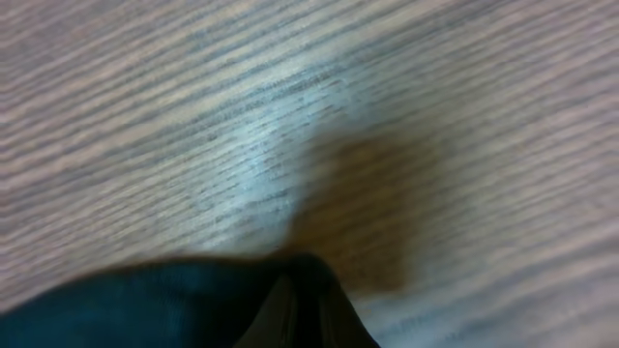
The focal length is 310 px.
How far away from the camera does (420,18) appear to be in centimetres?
9.9

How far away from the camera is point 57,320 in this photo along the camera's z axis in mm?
109

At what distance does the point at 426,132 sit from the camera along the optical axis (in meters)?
0.100

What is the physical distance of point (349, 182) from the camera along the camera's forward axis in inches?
4.05

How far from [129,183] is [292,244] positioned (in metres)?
0.061

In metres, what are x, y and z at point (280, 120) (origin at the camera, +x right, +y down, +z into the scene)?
(-0.008, -0.017, 0.104)

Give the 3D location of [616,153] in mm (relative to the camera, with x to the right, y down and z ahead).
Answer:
(95, -6, 96)

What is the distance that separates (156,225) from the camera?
10.9 centimetres

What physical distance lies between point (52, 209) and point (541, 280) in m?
0.169

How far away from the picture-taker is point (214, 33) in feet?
0.343

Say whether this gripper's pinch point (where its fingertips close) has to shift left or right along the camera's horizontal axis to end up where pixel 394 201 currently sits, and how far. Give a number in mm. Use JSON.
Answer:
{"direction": "right", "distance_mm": 29}

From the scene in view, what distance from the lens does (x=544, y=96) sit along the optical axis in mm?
97

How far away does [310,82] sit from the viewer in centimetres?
10.3

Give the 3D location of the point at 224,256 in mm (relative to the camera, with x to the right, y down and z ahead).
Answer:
(-28, 29, 107)

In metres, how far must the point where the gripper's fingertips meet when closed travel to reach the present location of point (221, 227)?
0.035

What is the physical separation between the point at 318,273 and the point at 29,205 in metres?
0.107

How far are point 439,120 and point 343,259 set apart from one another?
0.055 m

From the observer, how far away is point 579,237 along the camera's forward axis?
3.84 inches

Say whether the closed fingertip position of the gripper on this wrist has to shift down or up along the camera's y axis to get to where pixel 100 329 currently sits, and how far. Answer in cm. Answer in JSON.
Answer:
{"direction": "down", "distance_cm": 1.9}

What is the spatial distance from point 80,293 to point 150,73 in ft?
0.262

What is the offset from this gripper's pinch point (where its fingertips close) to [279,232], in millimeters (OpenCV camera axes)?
(-9, -15, 11)
